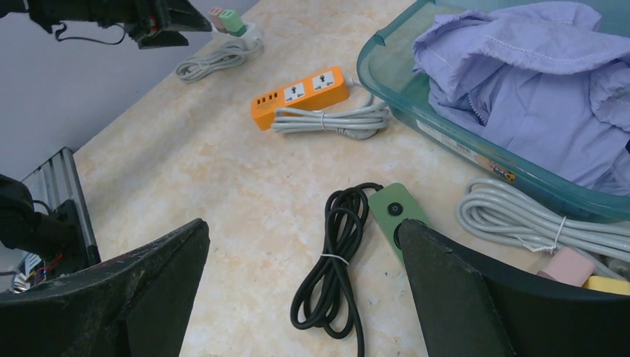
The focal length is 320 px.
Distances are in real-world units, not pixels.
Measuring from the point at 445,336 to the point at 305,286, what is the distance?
25.9 centimetres

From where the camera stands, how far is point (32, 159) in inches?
28.96

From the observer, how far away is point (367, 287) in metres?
0.344

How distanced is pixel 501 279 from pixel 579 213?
0.263 m

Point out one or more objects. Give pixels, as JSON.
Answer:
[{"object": "green strip", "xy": [397, 216]}]

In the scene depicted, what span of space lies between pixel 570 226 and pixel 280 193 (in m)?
0.324

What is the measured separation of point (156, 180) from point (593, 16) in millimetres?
657

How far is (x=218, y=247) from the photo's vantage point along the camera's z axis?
44.3 cm

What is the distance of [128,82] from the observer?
2.517 feet

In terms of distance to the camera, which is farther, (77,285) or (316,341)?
(316,341)

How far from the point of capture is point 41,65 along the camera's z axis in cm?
65.9

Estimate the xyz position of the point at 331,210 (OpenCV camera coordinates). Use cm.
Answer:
(1.9, 3.4, 37.0)

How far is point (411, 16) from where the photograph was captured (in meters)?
0.436

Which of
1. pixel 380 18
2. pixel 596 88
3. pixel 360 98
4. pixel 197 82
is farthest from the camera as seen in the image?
pixel 197 82

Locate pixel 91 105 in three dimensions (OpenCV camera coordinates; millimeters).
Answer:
(-527, -176, 749)

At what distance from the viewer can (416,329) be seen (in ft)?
1.005

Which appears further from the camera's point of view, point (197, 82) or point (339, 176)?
point (197, 82)

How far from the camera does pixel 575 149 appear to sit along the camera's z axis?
29.3cm
